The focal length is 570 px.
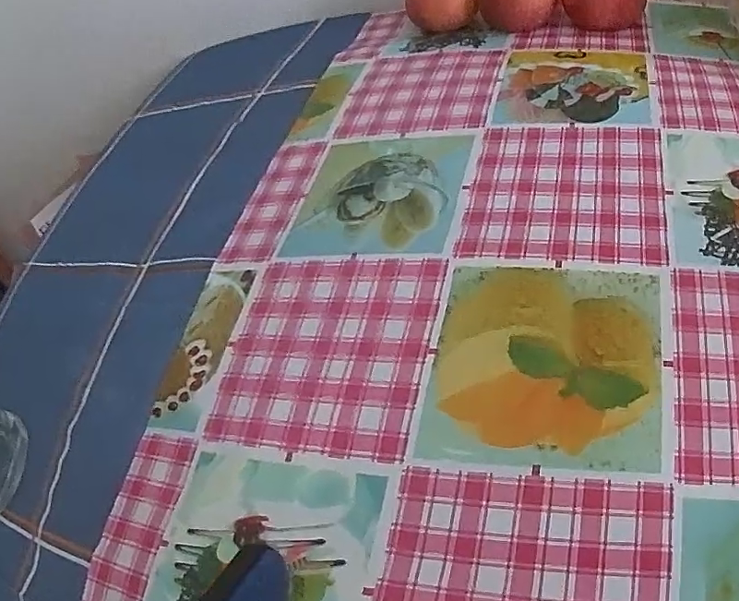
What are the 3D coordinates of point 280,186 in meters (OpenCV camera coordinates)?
(-0.070, -0.087, 0.426)

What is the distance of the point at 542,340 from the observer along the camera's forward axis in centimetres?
27.3

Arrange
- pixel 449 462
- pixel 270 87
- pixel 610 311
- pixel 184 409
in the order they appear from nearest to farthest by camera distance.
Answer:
pixel 449 462
pixel 610 311
pixel 184 409
pixel 270 87

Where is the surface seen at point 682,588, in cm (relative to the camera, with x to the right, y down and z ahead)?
(12.0, 11.4, 17.8)

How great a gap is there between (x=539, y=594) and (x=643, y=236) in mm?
205

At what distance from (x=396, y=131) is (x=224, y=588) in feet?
1.249

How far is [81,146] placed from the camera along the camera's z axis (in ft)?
2.981

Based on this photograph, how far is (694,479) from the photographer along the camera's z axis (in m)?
0.205

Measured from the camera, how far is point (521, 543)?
0.214 m

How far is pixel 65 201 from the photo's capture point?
1.860 ft

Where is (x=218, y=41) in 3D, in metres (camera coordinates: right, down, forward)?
(-0.222, -0.349, 0.697)

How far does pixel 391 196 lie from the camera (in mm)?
377

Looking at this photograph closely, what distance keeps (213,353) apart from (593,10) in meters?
0.417

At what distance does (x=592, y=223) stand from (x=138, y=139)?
50.0 centimetres

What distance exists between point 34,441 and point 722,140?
1.735ft

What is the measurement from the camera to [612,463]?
22.2 cm

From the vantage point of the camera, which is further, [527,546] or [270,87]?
[270,87]

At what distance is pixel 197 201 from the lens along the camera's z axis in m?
0.456

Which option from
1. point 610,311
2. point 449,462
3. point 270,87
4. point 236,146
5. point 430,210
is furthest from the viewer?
point 270,87

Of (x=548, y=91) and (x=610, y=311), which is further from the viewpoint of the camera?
(x=548, y=91)

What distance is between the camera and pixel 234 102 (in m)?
0.556

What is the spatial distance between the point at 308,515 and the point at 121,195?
1.313 ft

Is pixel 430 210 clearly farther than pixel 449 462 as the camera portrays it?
Yes
